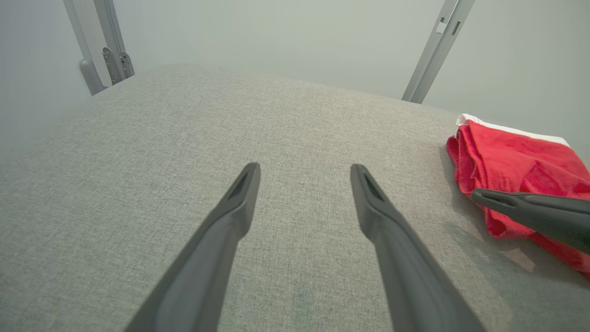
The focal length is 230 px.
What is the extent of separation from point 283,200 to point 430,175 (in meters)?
0.172

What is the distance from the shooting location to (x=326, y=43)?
2.211ft

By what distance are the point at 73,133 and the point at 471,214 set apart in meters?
0.438

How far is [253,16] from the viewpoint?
657 millimetres

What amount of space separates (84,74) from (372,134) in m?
0.883

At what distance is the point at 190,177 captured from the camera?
0.210 metres

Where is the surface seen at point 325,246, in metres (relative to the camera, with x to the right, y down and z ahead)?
(0.022, 0.072, 0.179)

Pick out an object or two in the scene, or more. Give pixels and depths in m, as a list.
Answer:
- table (295, 120): 0.304 m
- garment (511, 152): 0.222 m

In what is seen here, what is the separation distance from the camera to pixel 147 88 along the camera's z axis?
1.116 ft

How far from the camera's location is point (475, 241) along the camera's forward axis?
19.8 centimetres

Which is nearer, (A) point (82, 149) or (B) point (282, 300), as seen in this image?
(B) point (282, 300)

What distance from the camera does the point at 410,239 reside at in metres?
0.067

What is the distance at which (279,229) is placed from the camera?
0.184 meters

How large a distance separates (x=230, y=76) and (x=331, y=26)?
399 millimetres

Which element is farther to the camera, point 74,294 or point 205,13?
point 205,13

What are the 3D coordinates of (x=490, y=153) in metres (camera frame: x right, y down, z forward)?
(0.190, -0.002, 0.218)

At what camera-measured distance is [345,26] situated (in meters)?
0.640
